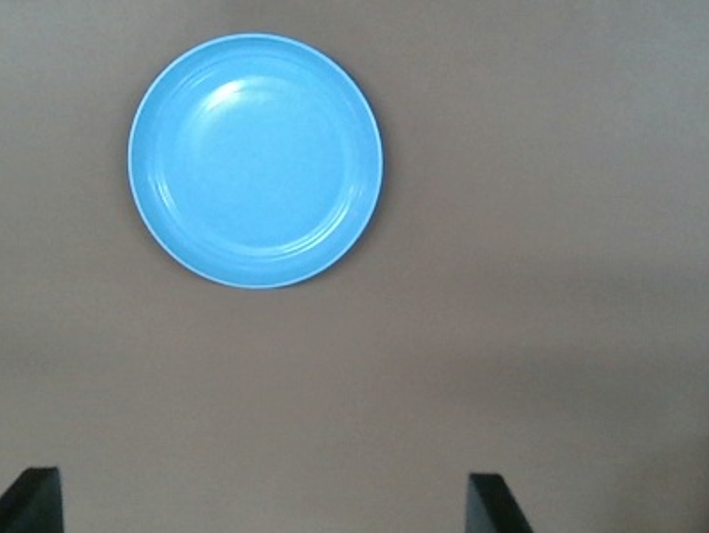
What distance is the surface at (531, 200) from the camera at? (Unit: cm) Around 56.5 cm.
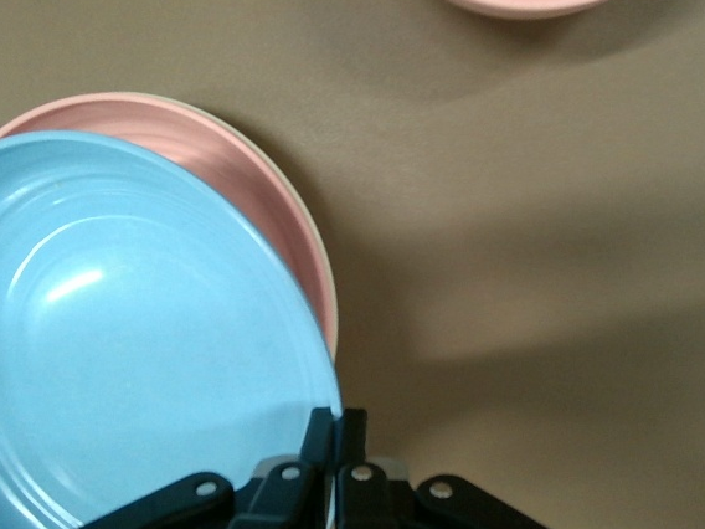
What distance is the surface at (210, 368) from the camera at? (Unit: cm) Around 17.7 cm.
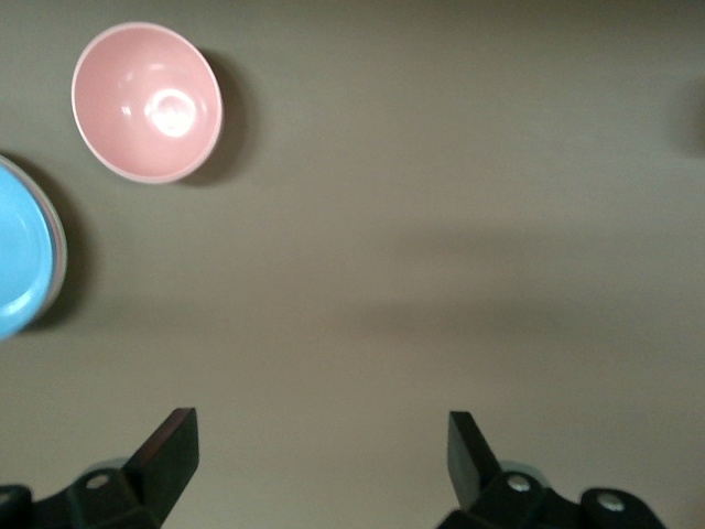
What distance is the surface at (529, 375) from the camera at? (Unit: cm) Around 49.1 cm.
